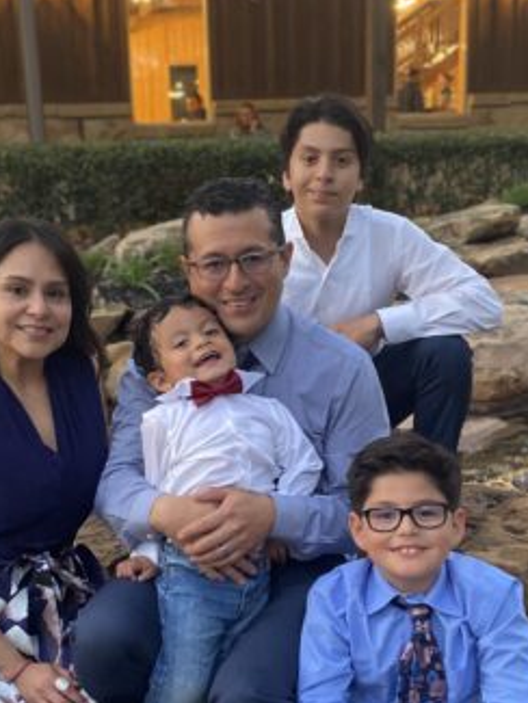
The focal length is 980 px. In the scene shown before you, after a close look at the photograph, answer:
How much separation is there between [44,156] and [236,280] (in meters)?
6.67

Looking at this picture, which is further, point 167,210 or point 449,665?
point 167,210

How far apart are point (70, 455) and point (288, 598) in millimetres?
598

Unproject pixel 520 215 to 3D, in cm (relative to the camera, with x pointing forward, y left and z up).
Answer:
(832, -210, 110)

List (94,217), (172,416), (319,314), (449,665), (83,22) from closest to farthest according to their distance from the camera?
(449,665), (172,416), (319,314), (94,217), (83,22)

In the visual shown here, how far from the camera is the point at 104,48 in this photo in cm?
1293

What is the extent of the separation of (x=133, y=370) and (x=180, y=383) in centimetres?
21

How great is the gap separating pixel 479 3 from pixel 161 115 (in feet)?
15.2

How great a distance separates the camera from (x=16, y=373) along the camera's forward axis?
7.39ft

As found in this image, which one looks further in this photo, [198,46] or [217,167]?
[198,46]

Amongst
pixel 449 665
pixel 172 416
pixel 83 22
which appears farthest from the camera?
pixel 83 22

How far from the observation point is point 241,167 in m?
8.85

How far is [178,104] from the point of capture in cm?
1380

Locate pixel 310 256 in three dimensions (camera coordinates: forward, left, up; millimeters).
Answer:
(2939, -135, 275)

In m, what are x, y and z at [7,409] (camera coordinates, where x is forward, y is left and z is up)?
(2.17, 0.57, -0.13)

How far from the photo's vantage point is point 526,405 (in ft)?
17.5

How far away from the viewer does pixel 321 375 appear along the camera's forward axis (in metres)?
2.35

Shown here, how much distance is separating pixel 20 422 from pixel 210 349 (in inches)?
18.0

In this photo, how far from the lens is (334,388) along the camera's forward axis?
2.35 m

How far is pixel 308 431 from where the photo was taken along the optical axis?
235cm

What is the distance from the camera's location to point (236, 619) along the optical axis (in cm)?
209

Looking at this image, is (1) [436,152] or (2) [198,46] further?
(2) [198,46]

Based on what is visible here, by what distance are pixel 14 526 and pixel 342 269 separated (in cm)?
129
